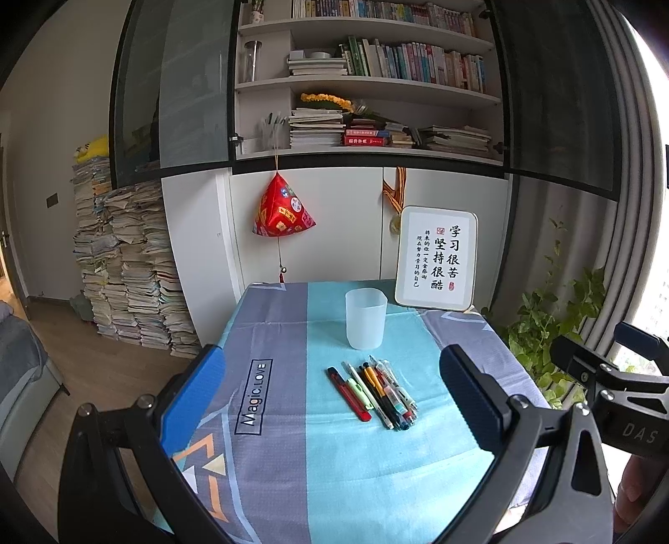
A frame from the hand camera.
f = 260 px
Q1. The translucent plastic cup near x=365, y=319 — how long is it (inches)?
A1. Around 4.7 in long.

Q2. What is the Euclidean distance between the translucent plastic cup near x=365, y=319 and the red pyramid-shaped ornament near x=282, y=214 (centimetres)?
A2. My estimate is 42.4 cm.

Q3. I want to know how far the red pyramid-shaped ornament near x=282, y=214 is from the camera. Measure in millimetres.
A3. 712 mm, roughly.

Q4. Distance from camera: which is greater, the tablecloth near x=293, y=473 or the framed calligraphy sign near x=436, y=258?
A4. The framed calligraphy sign is more distant.

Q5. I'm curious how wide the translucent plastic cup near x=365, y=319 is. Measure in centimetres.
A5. Something like 7.0 cm.

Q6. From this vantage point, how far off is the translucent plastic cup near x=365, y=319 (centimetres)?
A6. Estimated at 43.5 cm.

